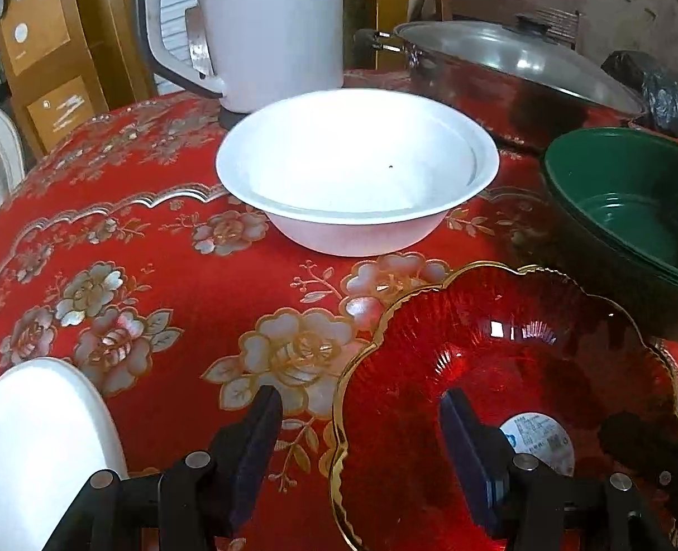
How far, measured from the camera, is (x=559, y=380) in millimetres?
133

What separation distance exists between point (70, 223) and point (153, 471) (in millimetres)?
249

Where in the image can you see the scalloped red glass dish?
(504, 394)

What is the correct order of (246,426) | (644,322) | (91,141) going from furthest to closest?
(91,141)
(644,322)
(246,426)

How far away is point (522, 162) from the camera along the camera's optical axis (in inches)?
10.17

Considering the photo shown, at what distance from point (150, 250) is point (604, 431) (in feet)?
0.926

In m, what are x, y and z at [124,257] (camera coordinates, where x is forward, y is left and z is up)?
(0.206, 0.148, 0.016)

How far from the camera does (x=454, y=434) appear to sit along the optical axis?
9.2 cm

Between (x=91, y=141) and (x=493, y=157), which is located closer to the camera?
(x=493, y=157)

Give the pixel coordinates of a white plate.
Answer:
(34,473)

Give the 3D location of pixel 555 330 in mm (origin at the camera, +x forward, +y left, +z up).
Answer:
(140, -104, -24)

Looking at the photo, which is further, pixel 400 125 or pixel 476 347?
pixel 400 125

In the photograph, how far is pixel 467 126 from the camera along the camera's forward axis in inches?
7.41

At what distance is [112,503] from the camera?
0.054 metres

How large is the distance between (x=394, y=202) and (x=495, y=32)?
0.291m

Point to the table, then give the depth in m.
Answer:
(185, 294), 0.181 m

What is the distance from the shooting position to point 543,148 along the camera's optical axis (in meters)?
0.245

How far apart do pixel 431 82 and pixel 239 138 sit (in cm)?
18.5

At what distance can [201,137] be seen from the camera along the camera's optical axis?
1.016ft

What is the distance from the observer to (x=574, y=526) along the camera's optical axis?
51 millimetres
